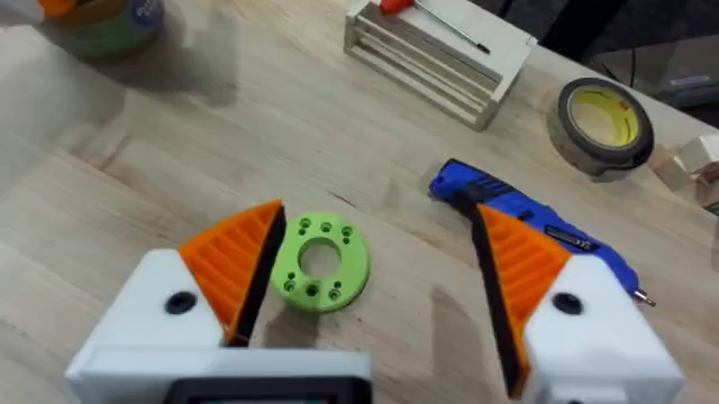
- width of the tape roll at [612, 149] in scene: 11.1 centimetres
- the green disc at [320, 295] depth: 34.2 centimetres
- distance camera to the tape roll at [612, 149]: 43.2 centimetres
